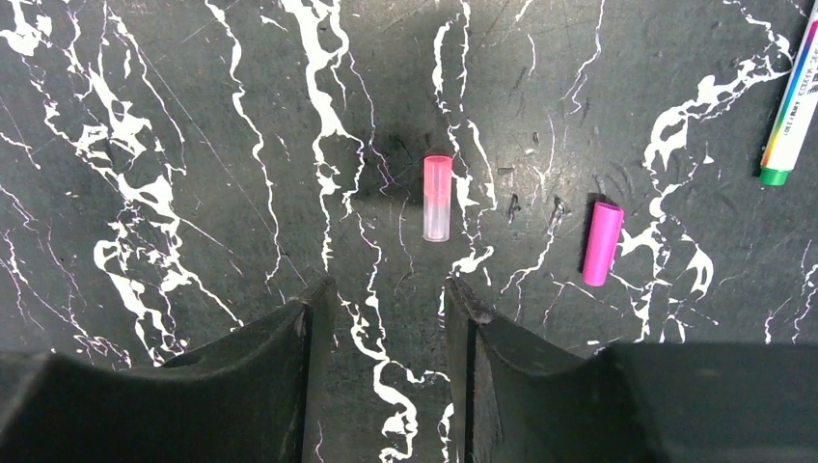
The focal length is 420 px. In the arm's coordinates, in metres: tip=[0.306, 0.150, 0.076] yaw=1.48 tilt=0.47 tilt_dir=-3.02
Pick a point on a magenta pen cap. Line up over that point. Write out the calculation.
Magenta pen cap: pixel (435, 163)
Spot straight below the gripper: (405, 219)
Gap right in the image ~ 0.014 m
Gap up in the image ~ 0.030 m
Image right, in the arm's axes = (cos(yaw), sin(yaw)) = (cos(1.48), sin(1.48)) = (0.091, 0.996)
Image up, in the arm's axes = (-sin(yaw), cos(yaw)) = (-0.996, 0.091)
Move = gap right * image right + gap up * image up = 0.014 * (0.091, 0.996) + 0.030 * (-0.996, 0.091) = (-0.029, 0.017) m
New position = tip + move = (0.306, 0.150) + (-0.029, 0.017) = (0.277, 0.167) m
Length of the move = sqrt((-0.029)**2 + 0.017**2) = 0.034 m
Already lined up (within 0.02 m)? 0.034 >= 0.02, so no
